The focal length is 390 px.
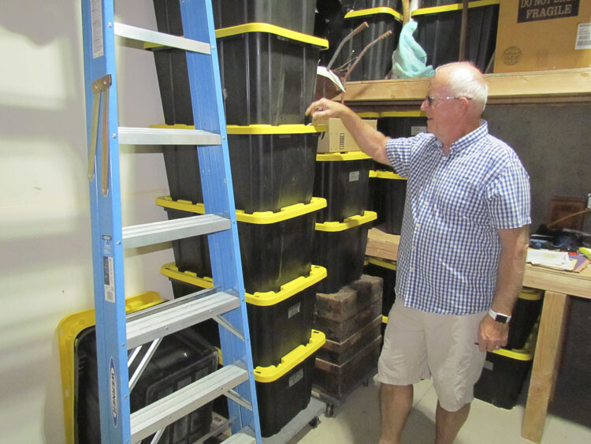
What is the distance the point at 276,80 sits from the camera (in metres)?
1.38

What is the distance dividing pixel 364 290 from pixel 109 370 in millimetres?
1335

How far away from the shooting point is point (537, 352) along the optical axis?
5.74 ft

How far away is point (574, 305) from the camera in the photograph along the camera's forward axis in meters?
2.02

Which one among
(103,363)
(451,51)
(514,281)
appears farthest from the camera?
(451,51)

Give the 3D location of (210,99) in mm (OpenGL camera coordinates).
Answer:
(-262, 374, -1196)

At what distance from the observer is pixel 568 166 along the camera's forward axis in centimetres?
229

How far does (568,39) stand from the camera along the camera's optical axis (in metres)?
1.61

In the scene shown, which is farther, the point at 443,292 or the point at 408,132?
the point at 408,132

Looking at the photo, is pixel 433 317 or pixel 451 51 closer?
pixel 433 317

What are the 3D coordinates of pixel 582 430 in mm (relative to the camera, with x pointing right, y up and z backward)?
(1364, -992, -1854)

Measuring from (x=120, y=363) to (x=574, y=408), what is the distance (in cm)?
218

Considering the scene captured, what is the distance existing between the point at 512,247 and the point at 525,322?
83 centimetres

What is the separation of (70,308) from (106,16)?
114cm

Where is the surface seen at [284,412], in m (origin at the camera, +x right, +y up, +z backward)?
(-0.05, -0.83, -1.69)

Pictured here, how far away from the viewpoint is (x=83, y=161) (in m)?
1.52

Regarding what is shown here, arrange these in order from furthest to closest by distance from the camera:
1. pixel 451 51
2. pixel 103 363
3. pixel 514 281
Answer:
1. pixel 451 51
2. pixel 514 281
3. pixel 103 363

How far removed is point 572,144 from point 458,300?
1.53 m

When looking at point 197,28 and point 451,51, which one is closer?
point 197,28

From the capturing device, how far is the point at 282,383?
5.38 ft

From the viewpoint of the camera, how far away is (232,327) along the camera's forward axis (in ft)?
4.25

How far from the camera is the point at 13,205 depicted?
1350mm

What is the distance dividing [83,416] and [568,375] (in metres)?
2.30
